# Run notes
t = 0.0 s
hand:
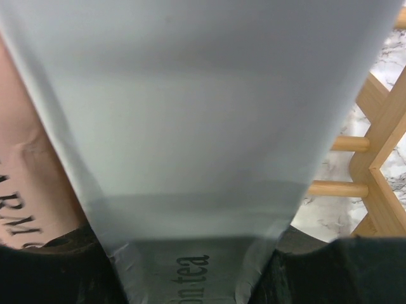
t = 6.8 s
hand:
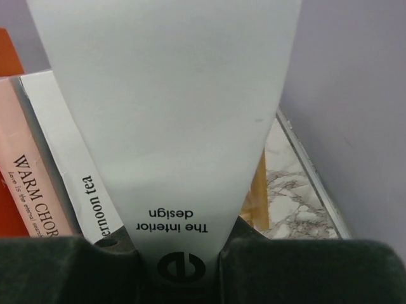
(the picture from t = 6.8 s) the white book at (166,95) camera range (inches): 2.3
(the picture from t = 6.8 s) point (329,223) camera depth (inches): 18.5
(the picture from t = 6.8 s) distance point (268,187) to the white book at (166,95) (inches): 18.0
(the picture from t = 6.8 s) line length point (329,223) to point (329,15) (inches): 13.1
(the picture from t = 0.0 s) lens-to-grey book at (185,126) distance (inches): 2.1
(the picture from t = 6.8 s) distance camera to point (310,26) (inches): 17.4
